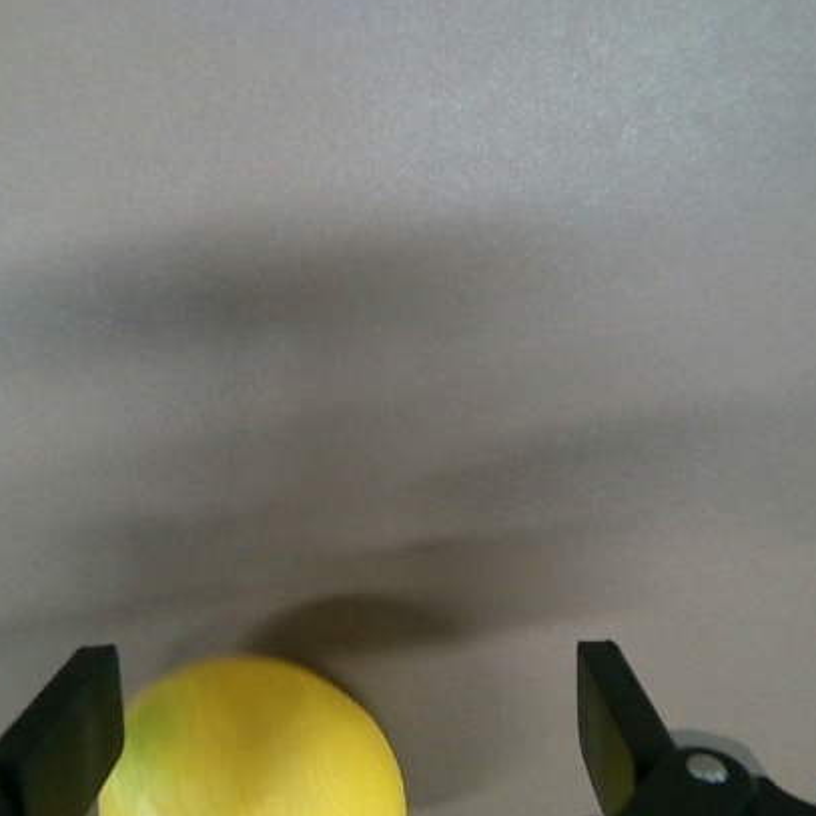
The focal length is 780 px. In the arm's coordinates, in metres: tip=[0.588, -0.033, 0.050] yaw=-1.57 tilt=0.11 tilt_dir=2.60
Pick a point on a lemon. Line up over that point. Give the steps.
Lemon: at (251, 754)
Where the gripper would land: (365, 581)
Offset right in the image: about -0.018 m
Offset up in the image: about -0.012 m
Image right, in the arm's axes = (cos(yaw), sin(yaw)) = (cos(-1.57), sin(-1.57)) = (0.001, -1.000)
Image up, in the arm's axes = (-sin(yaw), cos(yaw)) = (1.000, 0.001)
Move = offset right * image right + offset up * image up = -0.018 * (0.001, -1.000) + (-0.012) * (1.000, 0.001) = (-0.012, 0.018) m
Goal = tip + move = (0.588, -0.033) + (-0.012, 0.018) = (0.576, -0.015) m
Distance to move = sqrt((-0.012)^2 + 0.018^2) = 0.022 m
Lined up before moving (within 0.02 m)? 0.022 >= 0.02, so no
